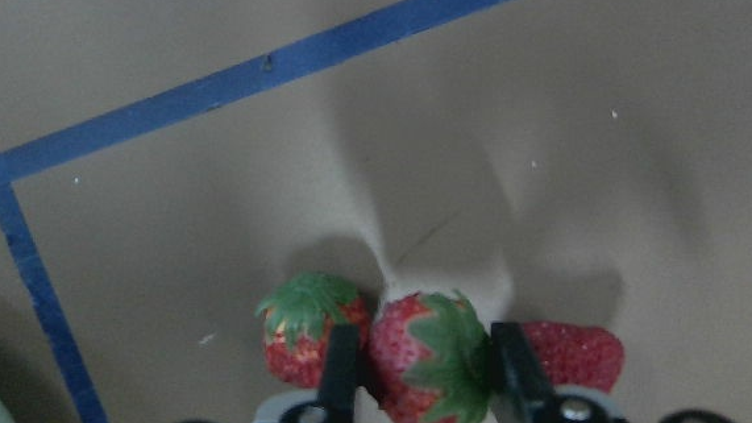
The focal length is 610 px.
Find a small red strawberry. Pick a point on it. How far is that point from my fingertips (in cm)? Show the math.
Where the fingertips would meet: pixel (424, 362), depth ~ 16.0 cm
Small red strawberry: pixel (304, 307), depth ~ 16.3 cm
Forward = object depth - fingertip depth = 16.3 - 16.0 = 0.3 cm
Right of the fingertips ~ -3.2 cm
Down from the fingertips ~ -1.4 cm
Total distance = sqrt(forward**2 + right**2 + down**2) = sqrt(0.3**2 + (-3.2)**2 + (-1.4)**2) = 3.5 cm
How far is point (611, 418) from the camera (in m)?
0.114
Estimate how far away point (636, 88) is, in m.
0.165
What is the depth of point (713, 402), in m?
0.176
